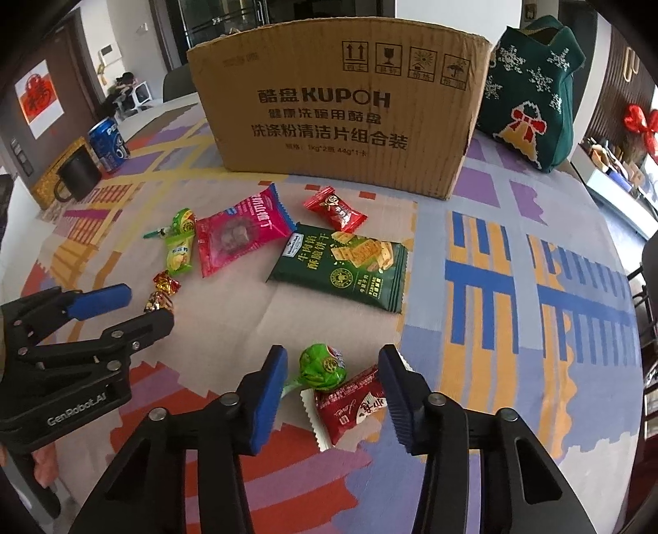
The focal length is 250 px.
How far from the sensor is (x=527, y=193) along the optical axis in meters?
0.21

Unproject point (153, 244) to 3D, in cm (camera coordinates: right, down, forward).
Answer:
(-17.5, -3.8, 20.1)

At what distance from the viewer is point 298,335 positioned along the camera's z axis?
15.2 centimetres

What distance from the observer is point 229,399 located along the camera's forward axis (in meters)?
0.07

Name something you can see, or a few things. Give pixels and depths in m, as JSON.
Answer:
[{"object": "red sachet", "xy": [353, 404], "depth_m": 0.114}, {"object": "green-wrapped lollipop", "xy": [322, 367], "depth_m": 0.120}, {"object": "open brown cardboard box", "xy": [337, 107], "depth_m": 0.152}]

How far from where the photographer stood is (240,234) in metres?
0.17

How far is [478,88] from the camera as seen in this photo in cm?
10.5

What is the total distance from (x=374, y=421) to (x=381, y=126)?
0.20 meters

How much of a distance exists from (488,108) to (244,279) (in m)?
0.36

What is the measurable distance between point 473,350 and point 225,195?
0.25 m

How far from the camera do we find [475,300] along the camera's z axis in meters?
0.16

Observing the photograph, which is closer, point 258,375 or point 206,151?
point 258,375

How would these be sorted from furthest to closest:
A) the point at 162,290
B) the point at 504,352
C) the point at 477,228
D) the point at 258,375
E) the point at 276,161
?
the point at 276,161 > the point at 477,228 > the point at 162,290 > the point at 504,352 > the point at 258,375

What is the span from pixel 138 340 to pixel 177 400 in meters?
0.05

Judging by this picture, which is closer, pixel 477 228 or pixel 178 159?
pixel 477 228

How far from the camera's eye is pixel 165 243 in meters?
0.20

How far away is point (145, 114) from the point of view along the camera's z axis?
21.79 inches

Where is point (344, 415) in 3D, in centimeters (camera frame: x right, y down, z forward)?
(0.6, 6.5, 11.2)
